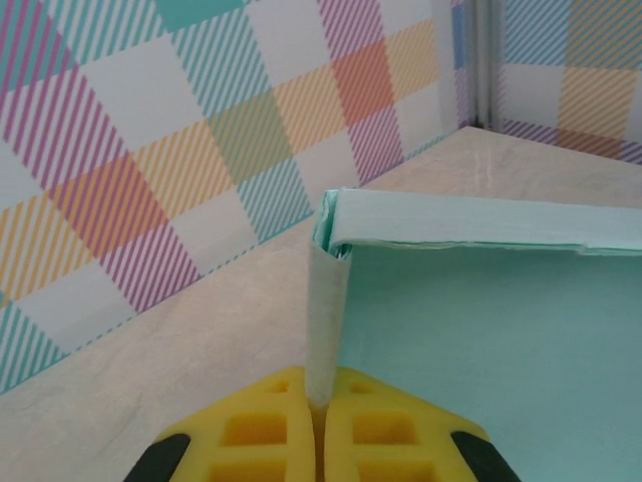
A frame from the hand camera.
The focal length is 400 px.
Tell me the distance from the viewpoint to the spot at 193,207. (in mm) No need to be exact. -> 466 mm
In this picture, how far from the camera is the spot at 549,97? (in mm) No need to be exact. -> 565 mm
So how far away from us is the spot at 146,77 in this picture? (in mm) No need to be exact. -> 390 mm
